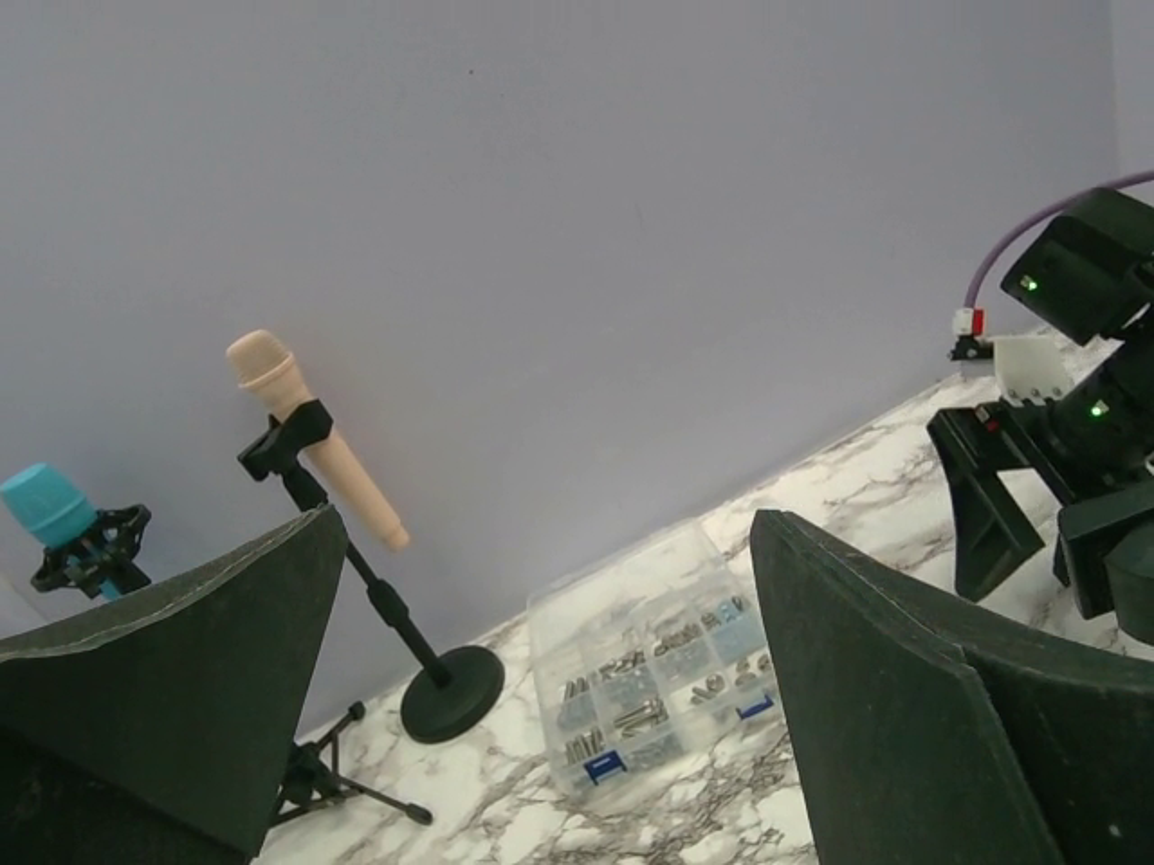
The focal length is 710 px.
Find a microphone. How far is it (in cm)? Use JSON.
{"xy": [265, 368], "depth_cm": 57.1}
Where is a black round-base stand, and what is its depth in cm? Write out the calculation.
Location: (435, 712)
Opposite edges: (407, 729), (498, 659)
Size in the image = sqrt((498 - 407)^2 + (729 - 659)^2) = 115 px
Actual size ≈ 10.6 cm
Depth = focal length * actual size / size in the image = 710 * 10.6 / 115 = 65.4 cm
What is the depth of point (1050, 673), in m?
0.06
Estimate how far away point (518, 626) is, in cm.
75.2
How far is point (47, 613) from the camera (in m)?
0.63
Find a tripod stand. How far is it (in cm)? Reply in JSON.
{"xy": [314, 784], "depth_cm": 60.1}
